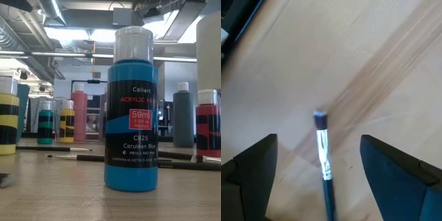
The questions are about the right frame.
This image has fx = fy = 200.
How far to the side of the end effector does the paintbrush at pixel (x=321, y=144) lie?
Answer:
0.3 cm right
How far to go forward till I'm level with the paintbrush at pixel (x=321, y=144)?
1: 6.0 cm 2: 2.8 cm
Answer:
2
